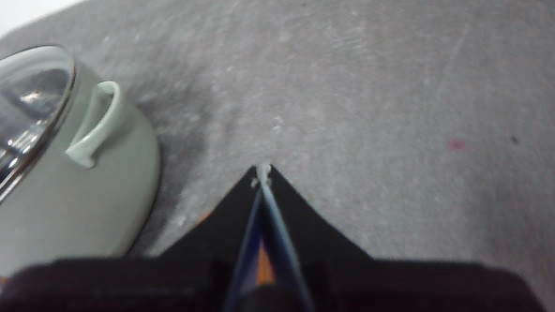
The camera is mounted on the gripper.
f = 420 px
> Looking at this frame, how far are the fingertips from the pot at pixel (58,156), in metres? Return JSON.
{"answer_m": 0.228}
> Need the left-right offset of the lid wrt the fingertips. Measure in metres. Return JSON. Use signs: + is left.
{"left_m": 0.255}
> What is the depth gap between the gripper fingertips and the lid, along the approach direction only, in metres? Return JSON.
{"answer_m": 0.284}
